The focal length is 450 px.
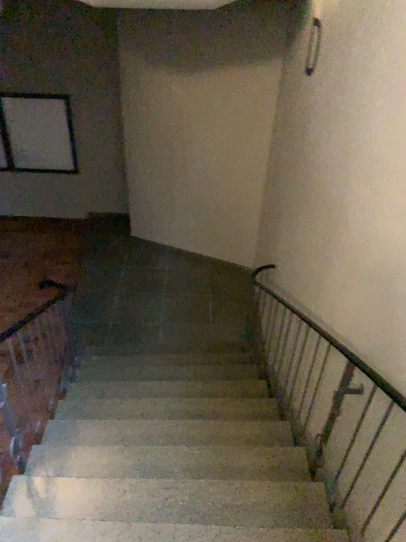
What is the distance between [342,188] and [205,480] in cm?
179

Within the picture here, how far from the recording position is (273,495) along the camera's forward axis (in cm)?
232

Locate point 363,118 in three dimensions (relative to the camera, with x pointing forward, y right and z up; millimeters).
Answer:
(2336, 838, 760)

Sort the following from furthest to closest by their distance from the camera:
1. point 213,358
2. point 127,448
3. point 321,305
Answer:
point 213,358 > point 321,305 > point 127,448

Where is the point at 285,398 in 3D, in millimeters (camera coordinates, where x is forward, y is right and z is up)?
(3502, 648, -1032)

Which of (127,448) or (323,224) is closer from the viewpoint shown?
(127,448)

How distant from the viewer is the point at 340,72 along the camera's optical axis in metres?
2.70

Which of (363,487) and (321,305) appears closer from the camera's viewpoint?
(363,487)

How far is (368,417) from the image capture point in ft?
6.90

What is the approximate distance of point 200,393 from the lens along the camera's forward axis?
3496 mm

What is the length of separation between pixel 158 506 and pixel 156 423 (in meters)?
0.81

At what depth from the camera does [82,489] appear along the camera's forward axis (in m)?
2.29

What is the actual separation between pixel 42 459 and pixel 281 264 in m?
2.44

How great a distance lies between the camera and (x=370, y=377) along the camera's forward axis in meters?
2.02

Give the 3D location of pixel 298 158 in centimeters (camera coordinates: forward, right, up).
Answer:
(359, 77, 85)

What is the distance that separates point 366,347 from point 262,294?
2.31 metres

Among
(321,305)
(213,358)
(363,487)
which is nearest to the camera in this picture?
(363,487)

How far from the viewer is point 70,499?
2195 millimetres

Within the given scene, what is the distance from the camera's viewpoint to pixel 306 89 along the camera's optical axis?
3461 mm

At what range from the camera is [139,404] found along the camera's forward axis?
3.29m

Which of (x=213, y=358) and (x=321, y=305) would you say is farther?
(x=213, y=358)

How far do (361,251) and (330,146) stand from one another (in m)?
0.82

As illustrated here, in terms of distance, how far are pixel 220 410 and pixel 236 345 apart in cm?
180
